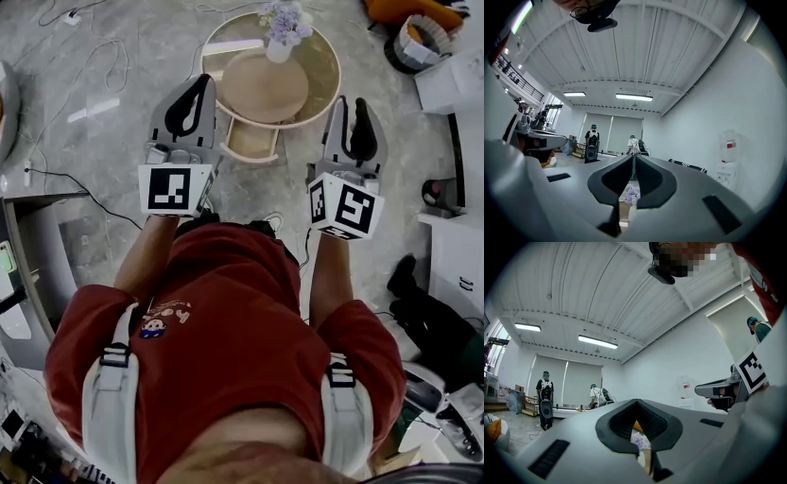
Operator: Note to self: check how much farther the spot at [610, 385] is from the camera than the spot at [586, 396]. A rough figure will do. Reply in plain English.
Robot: Depth difference is 0.7 m.
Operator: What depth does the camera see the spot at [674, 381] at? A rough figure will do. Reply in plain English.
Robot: Around 1.6 m.
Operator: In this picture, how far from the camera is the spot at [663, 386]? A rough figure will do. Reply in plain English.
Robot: It's about 1.9 m away.
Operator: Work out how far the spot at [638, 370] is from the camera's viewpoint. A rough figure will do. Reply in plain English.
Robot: The depth is 2.8 m.
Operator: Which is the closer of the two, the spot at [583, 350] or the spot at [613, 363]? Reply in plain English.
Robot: That would be the spot at [583, 350].
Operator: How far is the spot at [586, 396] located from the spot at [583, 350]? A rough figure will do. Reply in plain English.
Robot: Close to 2.0 m.
